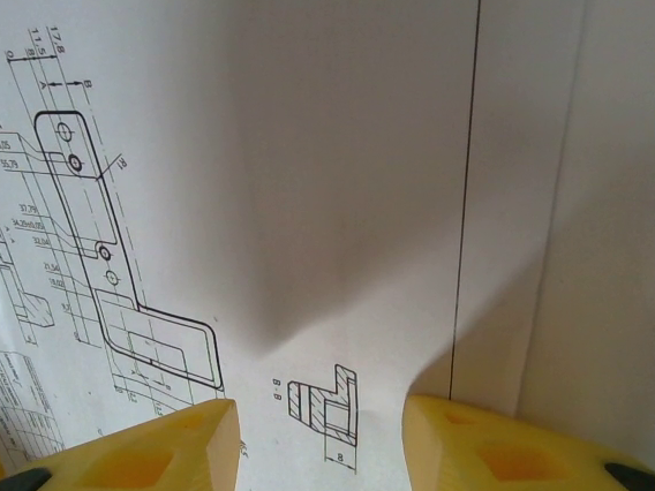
camera to the surface at column 53, row 296 distance pls
(A) 3.0 inches (B) 5.5 inches (C) 10.0 inches (D) 18.3 inches
(B) 5.5 inches
Which of these two is further from the camera: the surface at column 141, row 45, the surface at column 150, row 255?
(A) the surface at column 141, row 45 (B) the surface at column 150, row 255
(B) the surface at column 150, row 255
distance the surface at column 572, row 57 and the surface at column 38, row 182
(A) 4.9 inches (B) 8.9 inches
(A) 4.9 inches
what is distance between the surface at column 141, row 45 and the surface at column 150, row 255
(A) 3.0 inches (B) 4.9 inches (C) 7.9 inches (D) 1.9 inches
(D) 1.9 inches
How far away from the viewer does the surface at column 100, row 221 sit?
(A) 9.5 inches (B) 4.4 inches
(B) 4.4 inches
camera to the surface at column 572, row 57 longer than camera to the surface at column 38, row 182?
(A) Yes (B) No
(B) No
